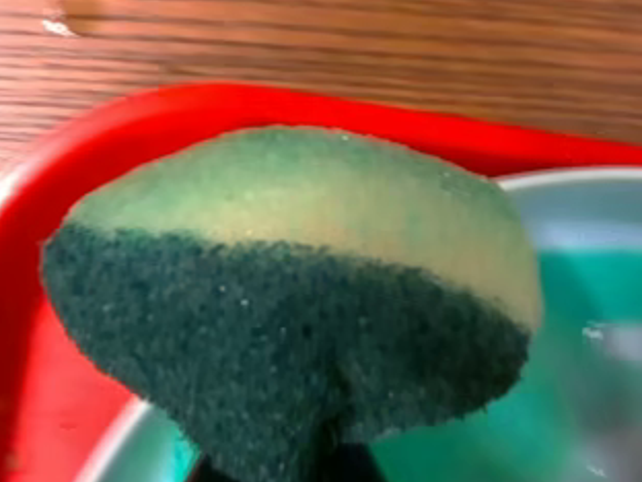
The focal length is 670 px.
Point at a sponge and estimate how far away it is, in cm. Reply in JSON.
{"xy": [291, 318], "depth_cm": 6.8}
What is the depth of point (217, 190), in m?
0.072
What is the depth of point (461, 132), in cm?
11.3
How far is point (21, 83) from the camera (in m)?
0.126
